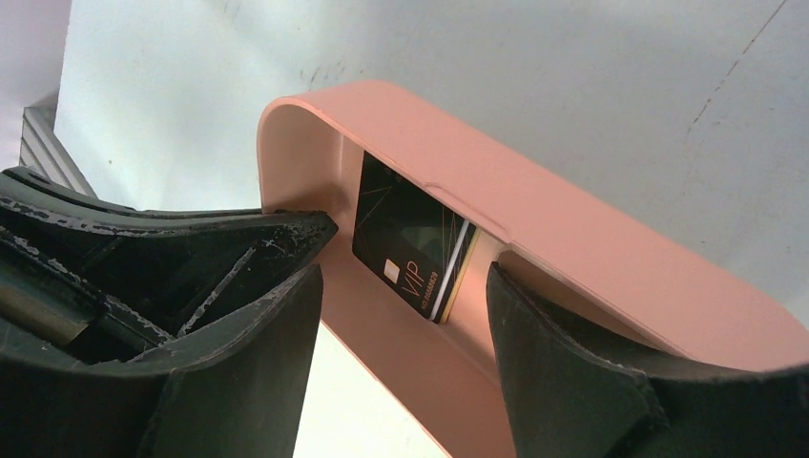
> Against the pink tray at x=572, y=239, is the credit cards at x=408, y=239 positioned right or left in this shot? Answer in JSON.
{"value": "left"}
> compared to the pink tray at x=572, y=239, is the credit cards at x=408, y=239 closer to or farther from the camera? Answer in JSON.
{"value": "farther"}
